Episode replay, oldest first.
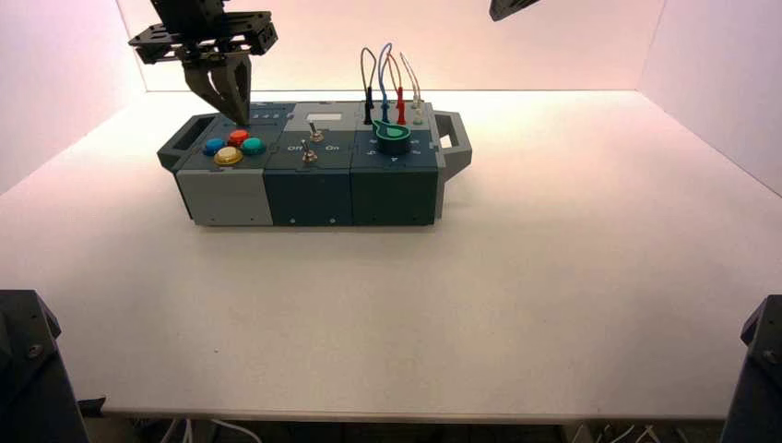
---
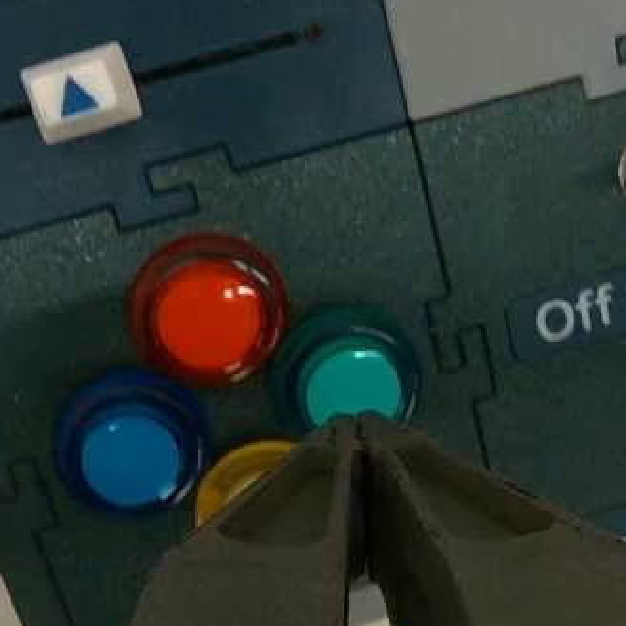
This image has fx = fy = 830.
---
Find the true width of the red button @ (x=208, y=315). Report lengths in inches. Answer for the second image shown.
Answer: 1.2 inches
